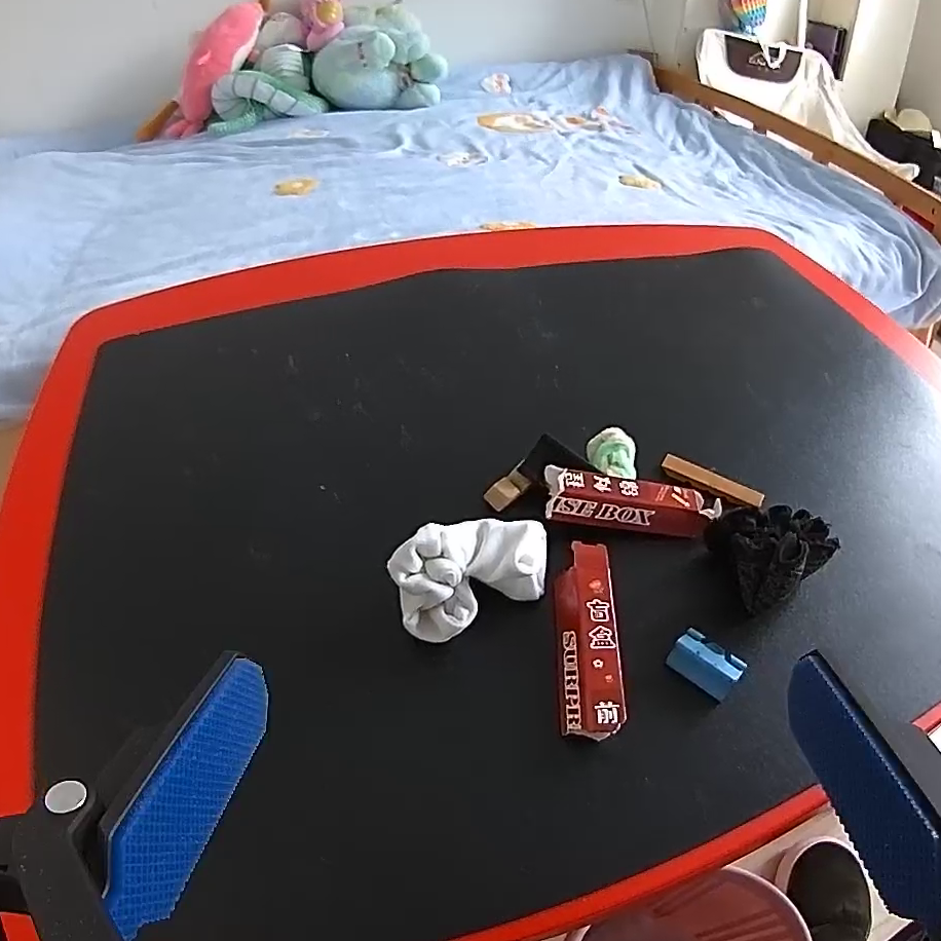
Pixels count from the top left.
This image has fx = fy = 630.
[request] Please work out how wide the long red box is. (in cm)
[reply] 2.7 cm
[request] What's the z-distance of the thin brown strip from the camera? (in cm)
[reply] 34.4 cm
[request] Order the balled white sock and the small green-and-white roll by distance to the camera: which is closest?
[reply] The balled white sock
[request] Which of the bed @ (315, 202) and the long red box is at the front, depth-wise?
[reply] The long red box
